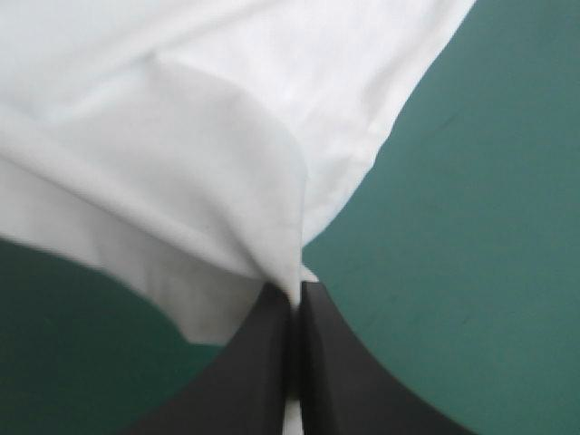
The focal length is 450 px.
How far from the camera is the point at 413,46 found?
22.1 centimetres

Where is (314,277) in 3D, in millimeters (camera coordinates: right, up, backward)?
(14, -44, -239)

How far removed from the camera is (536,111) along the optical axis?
237 mm

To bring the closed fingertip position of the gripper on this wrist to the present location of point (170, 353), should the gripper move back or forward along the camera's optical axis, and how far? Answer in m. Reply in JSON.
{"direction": "forward", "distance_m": 0.118}

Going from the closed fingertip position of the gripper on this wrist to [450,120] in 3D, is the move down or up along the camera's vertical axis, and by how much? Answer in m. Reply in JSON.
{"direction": "up", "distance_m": 0.071}

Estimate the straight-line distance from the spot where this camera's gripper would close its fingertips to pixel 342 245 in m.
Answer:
0.124

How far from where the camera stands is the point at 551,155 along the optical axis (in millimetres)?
246

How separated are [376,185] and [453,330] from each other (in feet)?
0.337

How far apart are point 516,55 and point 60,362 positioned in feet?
0.926

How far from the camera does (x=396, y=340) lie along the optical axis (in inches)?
10.31

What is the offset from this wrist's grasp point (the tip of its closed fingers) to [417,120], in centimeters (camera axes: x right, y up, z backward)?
(6.4, 7.1, -10.7)

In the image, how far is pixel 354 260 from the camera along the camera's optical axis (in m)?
0.247

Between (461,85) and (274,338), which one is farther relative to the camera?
(461,85)

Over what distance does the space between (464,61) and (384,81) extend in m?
0.043

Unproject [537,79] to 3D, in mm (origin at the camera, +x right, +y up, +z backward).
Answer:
(128, 60, -233)

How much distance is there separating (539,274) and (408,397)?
234 mm

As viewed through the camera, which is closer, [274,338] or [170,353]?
[274,338]

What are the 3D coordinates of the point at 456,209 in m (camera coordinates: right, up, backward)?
(0.092, -0.007, -0.247)

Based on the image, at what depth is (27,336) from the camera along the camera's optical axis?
0.755ft

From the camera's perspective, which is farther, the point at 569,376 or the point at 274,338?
the point at 569,376

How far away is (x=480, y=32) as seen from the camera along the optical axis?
227 mm

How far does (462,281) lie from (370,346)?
0.213 ft

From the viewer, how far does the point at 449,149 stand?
0.236 metres

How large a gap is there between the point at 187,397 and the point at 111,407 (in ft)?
0.700

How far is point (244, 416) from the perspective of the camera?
63mm
